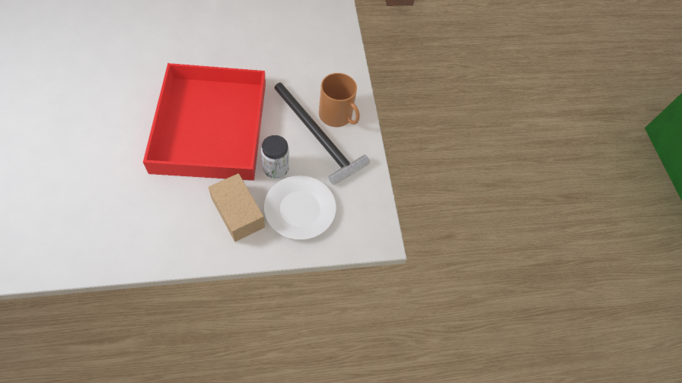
Looking at this photo, would you say the point at (x=518, y=118) is nearer to the camera than the mug @ (x=336, y=108)? Answer: Nope.
How far from the camera would you say the jar @ (x=275, y=156) is? Answer: 1.12 m.
Tell me the distance between the camera and the bin @ (x=206, y=122). Answer: 1.26 m.
What's the additional depth of the point at (x=680, y=150) compared with the point at (x=177, y=97)? Answer: 0.73 m.
Between the hammer @ (x=323, y=139) and the jar @ (x=275, y=156), how far is it? Answer: 0.17 m.
